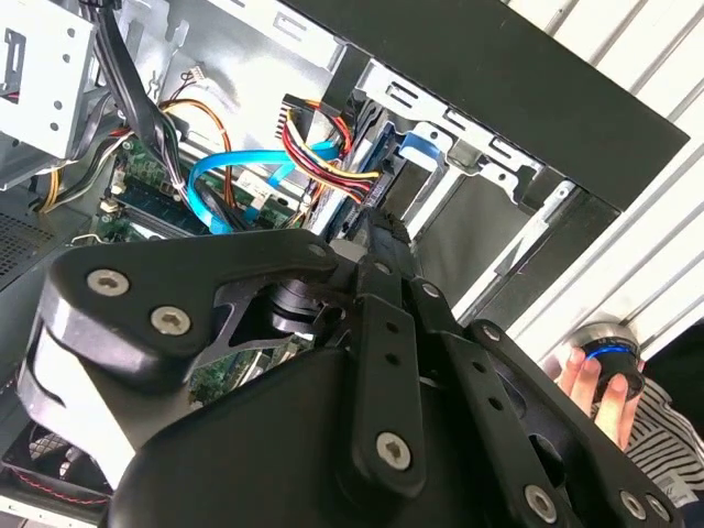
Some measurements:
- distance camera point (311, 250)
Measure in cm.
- approx. 11.3 cm
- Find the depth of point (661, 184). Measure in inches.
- approx. 13.9 in
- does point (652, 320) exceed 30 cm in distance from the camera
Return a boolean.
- true
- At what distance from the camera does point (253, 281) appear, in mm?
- approx. 93 mm
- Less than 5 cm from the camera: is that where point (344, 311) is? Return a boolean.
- false
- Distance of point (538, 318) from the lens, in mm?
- approx. 430 mm
